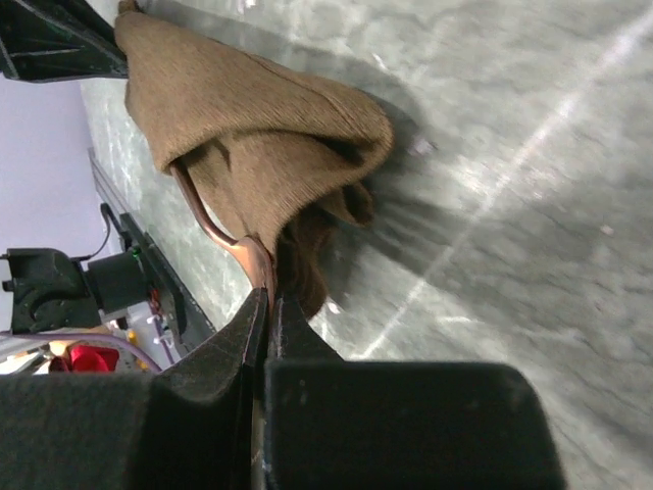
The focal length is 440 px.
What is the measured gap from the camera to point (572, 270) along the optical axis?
0.111 metres

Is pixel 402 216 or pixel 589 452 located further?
pixel 402 216

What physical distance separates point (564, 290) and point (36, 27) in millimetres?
323

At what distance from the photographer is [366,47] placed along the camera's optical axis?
0.145m

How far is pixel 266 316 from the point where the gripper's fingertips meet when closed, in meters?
0.034

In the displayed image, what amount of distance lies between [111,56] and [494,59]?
270 millimetres

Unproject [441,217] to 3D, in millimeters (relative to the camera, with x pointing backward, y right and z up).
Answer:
(-140, 35, 8)

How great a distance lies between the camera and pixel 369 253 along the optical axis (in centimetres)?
17.3

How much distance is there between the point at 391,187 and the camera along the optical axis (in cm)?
15.3

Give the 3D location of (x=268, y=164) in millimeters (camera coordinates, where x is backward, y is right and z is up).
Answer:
(-144, -19, 26)

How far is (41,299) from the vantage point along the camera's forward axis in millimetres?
409

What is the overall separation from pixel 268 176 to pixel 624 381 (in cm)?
11.0

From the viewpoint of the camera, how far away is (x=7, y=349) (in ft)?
2.335

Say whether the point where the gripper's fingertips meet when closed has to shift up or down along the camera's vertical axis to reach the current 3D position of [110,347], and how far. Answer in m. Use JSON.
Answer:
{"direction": "down", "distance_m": 0.166}

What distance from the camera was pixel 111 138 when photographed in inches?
20.38

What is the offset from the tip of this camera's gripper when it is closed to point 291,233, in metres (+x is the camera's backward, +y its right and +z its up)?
(-0.008, 0.005, 0.022)

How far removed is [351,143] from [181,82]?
3.32 inches

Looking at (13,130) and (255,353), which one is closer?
(255,353)

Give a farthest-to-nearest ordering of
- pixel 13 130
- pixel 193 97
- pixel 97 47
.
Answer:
pixel 13 130, pixel 97 47, pixel 193 97

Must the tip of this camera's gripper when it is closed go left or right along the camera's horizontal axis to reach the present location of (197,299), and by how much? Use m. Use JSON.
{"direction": "left", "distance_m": 0.101}

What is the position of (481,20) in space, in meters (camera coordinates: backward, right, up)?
(-0.112, 0.038, 0.055)

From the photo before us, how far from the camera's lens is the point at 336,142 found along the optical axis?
0.500 ft

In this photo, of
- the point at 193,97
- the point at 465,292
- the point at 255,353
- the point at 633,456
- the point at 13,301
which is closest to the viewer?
the point at 255,353

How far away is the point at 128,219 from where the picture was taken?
54.0 cm

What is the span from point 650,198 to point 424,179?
59mm

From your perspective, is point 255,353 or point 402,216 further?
point 402,216
